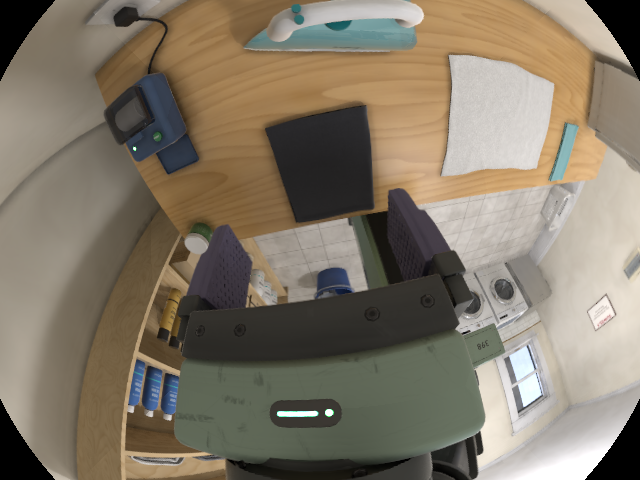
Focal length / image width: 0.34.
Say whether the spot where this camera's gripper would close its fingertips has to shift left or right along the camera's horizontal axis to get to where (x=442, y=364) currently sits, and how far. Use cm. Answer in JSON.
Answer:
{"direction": "right", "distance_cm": 3.7}

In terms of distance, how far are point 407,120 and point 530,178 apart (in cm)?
54.4

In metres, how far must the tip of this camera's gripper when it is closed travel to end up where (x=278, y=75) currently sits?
0.341

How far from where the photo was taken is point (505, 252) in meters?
2.271

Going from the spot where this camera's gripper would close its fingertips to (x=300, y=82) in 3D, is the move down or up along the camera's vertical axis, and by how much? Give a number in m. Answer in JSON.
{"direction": "up", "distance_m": 0.277}

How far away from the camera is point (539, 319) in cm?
205.0

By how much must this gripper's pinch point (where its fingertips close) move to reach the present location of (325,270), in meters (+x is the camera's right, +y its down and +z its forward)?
(0.060, 0.308, 1.988)

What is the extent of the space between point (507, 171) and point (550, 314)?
361.7cm

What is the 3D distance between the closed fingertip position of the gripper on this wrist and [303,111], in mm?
327

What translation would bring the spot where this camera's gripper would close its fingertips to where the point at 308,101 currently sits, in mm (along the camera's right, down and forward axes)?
(-16, -251, 211)

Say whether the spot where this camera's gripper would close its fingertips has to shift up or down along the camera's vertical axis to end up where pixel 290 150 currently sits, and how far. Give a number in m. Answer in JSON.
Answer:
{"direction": "up", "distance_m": 0.173}

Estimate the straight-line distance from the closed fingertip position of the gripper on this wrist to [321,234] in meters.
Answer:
1.667

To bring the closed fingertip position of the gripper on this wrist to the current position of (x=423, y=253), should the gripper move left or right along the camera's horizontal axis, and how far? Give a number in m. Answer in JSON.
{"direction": "right", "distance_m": 0.047}

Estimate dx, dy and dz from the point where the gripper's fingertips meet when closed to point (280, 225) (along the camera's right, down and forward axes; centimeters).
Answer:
(-9.8, -3.1, 42.2)

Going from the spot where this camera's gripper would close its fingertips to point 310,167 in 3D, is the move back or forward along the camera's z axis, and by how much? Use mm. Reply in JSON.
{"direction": "forward", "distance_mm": 303}

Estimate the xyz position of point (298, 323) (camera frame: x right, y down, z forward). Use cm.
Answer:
(-0.7, 2.6, 6.3)

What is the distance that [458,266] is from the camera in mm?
69

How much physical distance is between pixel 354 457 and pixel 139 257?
110.0 centimetres

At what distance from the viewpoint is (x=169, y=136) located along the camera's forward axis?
0.944ft

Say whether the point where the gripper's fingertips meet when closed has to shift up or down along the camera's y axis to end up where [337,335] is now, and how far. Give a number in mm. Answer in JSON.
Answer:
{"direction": "down", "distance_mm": 34}
